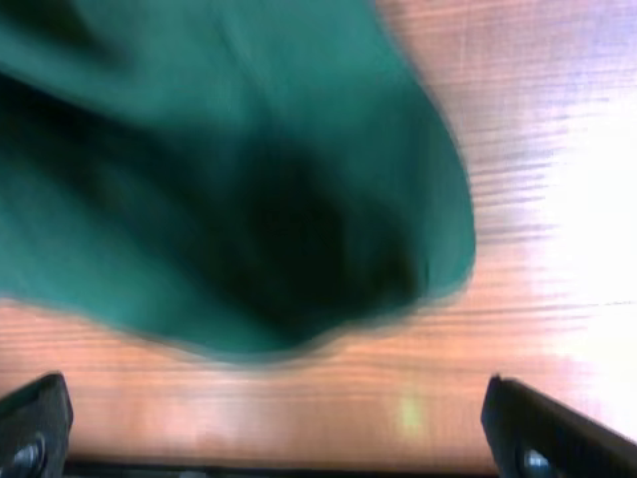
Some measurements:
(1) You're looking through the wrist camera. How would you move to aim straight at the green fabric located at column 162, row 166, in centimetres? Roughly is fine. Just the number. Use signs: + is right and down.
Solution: [-5, -2]
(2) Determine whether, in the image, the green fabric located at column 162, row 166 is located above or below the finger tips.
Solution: above
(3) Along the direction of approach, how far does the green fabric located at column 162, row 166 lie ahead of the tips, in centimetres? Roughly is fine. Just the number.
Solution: 10
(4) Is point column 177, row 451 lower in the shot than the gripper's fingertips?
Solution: yes
